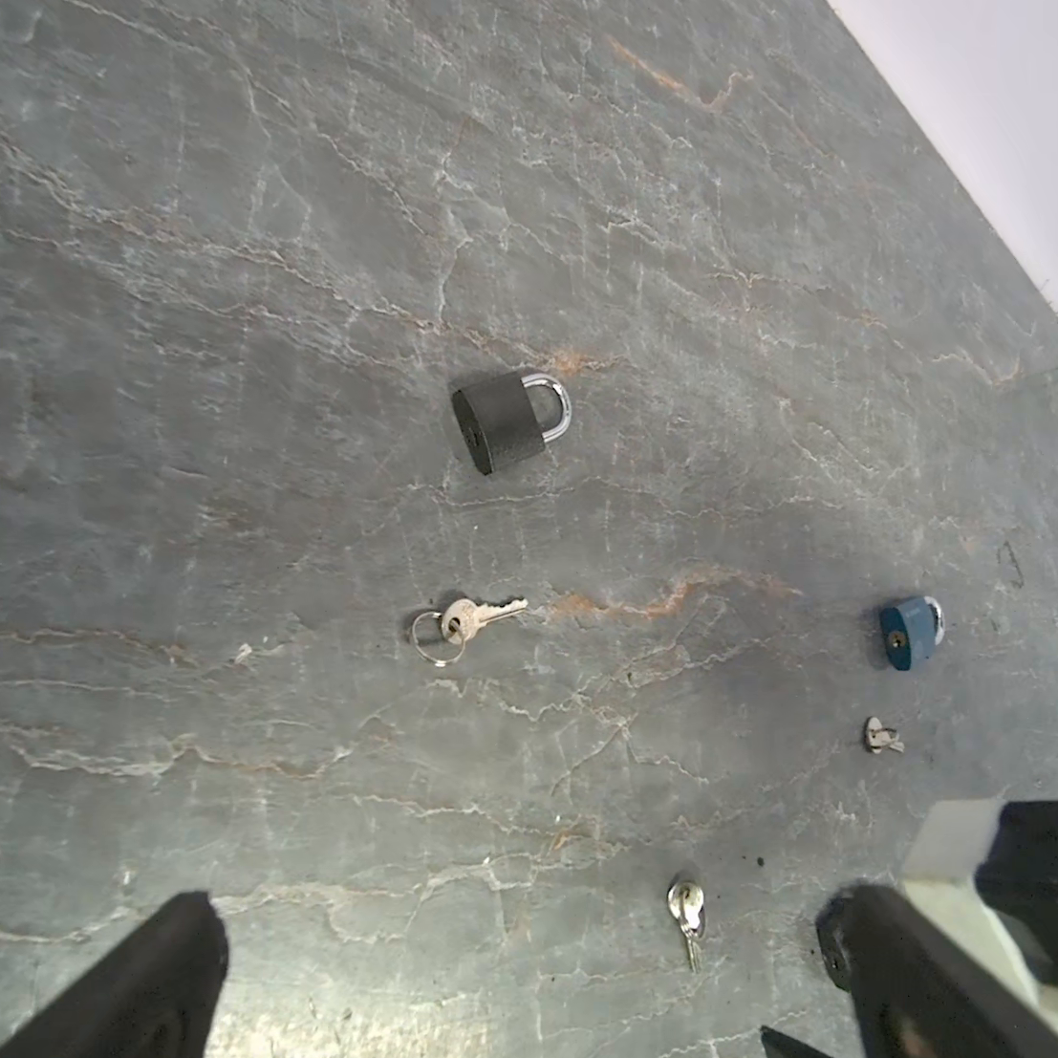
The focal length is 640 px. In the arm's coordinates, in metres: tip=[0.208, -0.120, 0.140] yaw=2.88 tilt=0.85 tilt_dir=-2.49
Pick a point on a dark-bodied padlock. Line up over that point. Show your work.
Dark-bodied padlock: pixel (498, 420)
Where the gripper would land: (271, 803)
Offset right in the image ~ 0.072 m
Offset up in the image ~ 0.127 m
Image right, in the arm's axes = (cos(yaw), sin(yaw)) = (cos(2.88), sin(2.88)) = (-0.966, 0.259)
Image up, in the arm's axes = (-sin(yaw), cos(yaw)) = (-0.259, -0.966)
Move = offset right * image right + offset up * image up = 0.072 * (-0.966, 0.259) + 0.127 * (-0.259, -0.966) = (-0.102, -0.104) m
Target = tip + move = (0.208, -0.120) + (-0.102, -0.104) = (0.106, -0.224) m
Length of the move = sqrt((-0.102)**2 + (-0.104)**2) = 0.146 m
Lined up before moving (within 0.02 m)? 0.146 >= 0.02, so no
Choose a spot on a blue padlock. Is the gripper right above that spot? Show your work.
Blue padlock: pixel (912, 623)
Where the gripper would land: (271, 803)
Offset right in the image ~ 0.371 m
Offset up in the image ~ 0.066 m
Image right, in the arm's axes = (cos(yaw), sin(yaw)) = (cos(2.88), sin(2.88)) = (-0.966, 0.259)
Image up, in the arm's axes = (-sin(yaw), cos(yaw)) = (-0.259, -0.966)
Move = offset right * image right + offset up * image up = 0.371 * (-0.966, 0.259) + 0.066 * (-0.259, -0.966) = (-0.375, 0.032) m
Target = tip + move = (0.208, -0.120) + (-0.375, 0.032) = (-0.167, -0.088) m
Length of the move = sqrt((-0.375)**2 + 0.032**2) = 0.376 m
Lined up (within 0.02 m)? 0.376 >= 0.02, so no
